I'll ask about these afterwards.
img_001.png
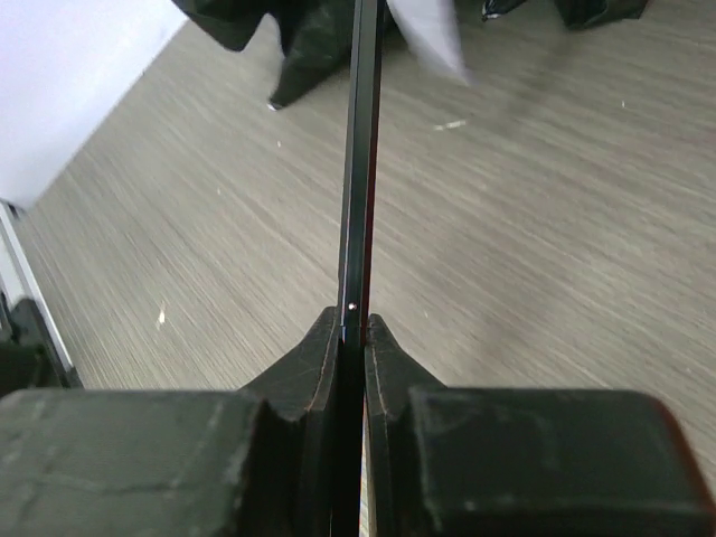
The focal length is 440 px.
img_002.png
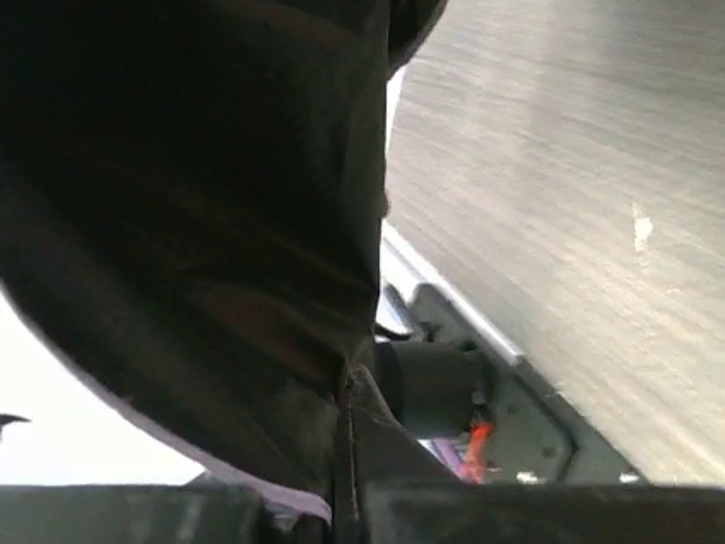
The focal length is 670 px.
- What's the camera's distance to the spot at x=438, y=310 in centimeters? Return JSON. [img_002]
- {"estimate_cm": 48.2}
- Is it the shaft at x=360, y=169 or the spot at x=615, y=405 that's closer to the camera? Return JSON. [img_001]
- {"estimate": "spot at x=615, y=405"}
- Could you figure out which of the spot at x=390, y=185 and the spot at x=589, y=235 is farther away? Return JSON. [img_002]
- {"estimate": "spot at x=390, y=185"}
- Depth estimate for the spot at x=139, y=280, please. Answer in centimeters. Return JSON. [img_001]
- {"estimate_cm": 41.5}
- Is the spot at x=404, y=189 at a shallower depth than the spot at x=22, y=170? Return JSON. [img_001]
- {"estimate": true}
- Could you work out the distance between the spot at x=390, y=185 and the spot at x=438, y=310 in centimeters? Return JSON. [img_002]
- {"estimate_cm": 15.5}
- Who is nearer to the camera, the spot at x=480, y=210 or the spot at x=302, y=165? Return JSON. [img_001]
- {"estimate": "spot at x=480, y=210"}
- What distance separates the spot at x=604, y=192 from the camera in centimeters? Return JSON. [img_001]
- {"estimate_cm": 26.4}
